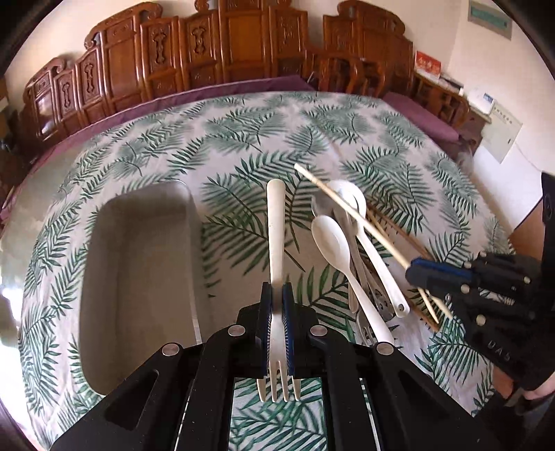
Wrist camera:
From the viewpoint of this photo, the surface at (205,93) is 0.795 m away.
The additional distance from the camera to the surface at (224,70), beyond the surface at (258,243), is 0.630 m.
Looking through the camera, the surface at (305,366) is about 0.066 m away.
